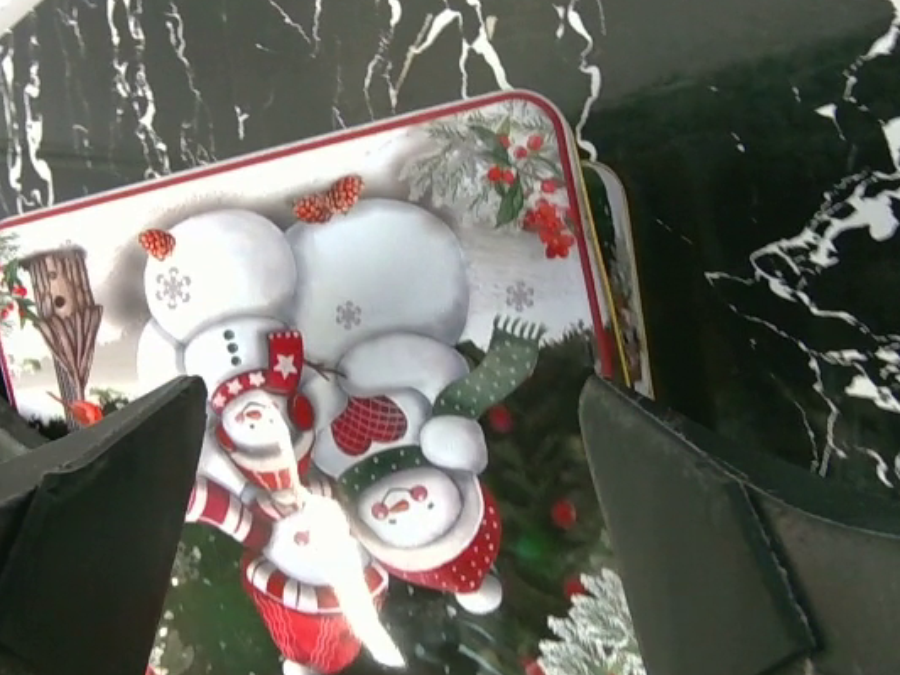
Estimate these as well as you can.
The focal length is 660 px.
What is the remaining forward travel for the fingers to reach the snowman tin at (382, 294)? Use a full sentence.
The forward offset of the snowman tin at (382, 294) from the gripper's fingertips along the approach axis is 0.6in.
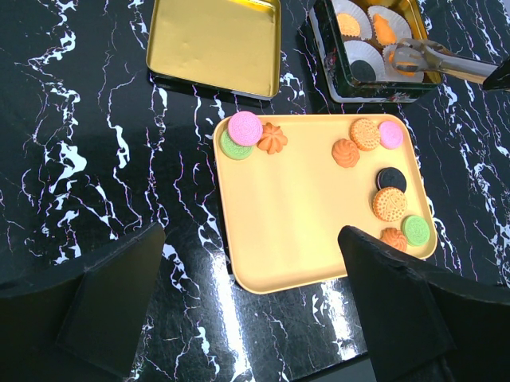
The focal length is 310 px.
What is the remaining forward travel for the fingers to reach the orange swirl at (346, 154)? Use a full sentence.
The forward offset of the orange swirl at (346, 154) from the gripper's fingertips along the approach axis is 9.4in.
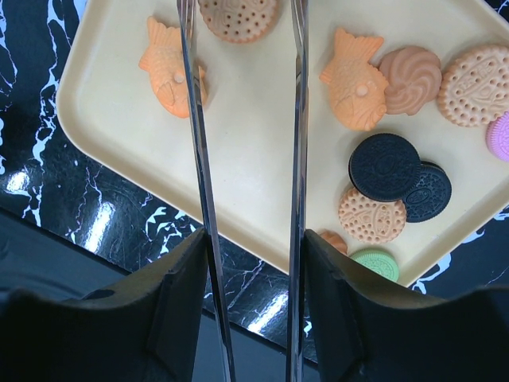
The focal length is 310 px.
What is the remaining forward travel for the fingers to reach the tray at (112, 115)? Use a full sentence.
The forward offset of the tray at (112, 115) from the gripper's fingertips along the approach axis is 4.3in.
